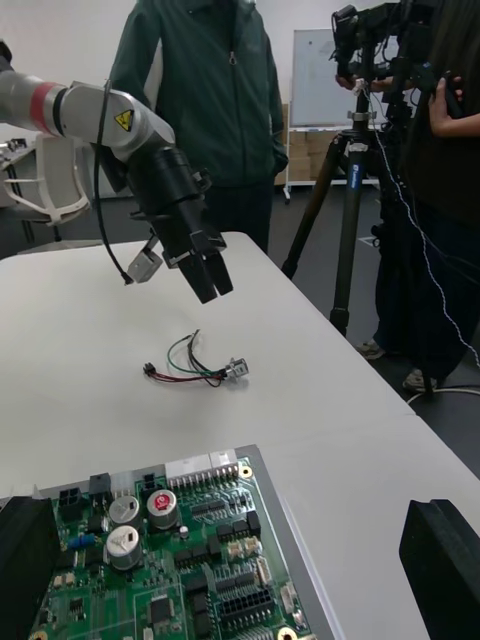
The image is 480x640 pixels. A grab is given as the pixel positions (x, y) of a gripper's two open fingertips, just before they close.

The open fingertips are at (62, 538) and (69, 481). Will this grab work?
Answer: Yes

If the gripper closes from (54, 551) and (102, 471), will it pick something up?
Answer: No

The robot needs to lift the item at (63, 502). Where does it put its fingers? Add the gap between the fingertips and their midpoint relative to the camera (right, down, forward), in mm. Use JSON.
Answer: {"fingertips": [[67, 538], [72, 480]], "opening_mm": 43, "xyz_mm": [-106, 120, 251]}

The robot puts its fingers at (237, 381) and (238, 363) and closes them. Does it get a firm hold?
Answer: Yes

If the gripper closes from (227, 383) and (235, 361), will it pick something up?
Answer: Yes

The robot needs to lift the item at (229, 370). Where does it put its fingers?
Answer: [[217, 364], [260, 381]]

